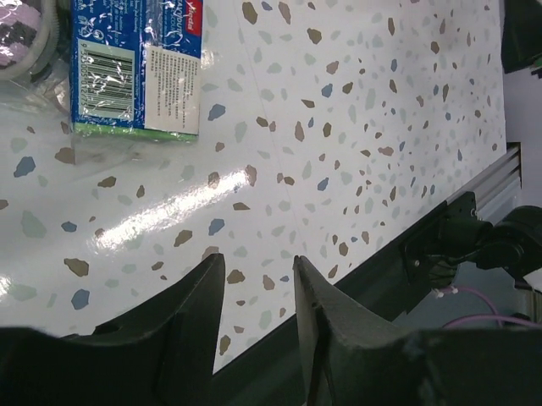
more remote of point column 180, row 187 and point column 58, row 180: point column 180, row 187
3D distance between point column 8, row 169 and point column 180, row 187: 11.7 centimeters
point column 34, row 273 distance to camera: 23.0 centimeters
